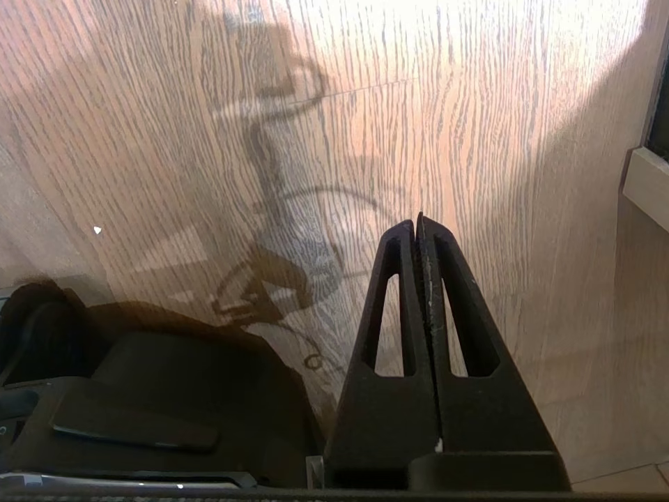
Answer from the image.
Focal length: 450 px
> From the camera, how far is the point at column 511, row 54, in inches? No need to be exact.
Approximately 16 in.
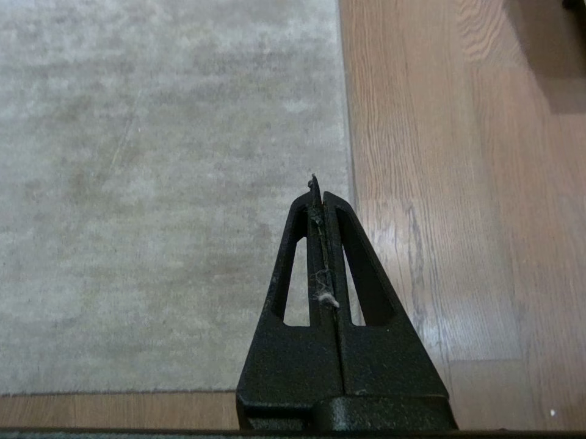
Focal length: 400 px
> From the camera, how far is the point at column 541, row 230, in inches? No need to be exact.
Approximately 29 in.
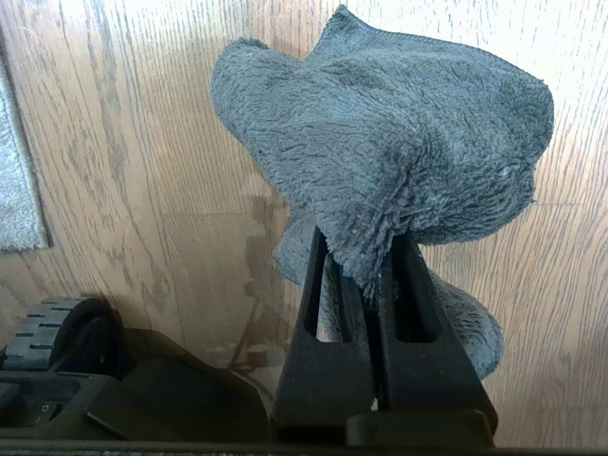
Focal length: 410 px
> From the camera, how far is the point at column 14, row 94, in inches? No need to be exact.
Approximately 18 in.
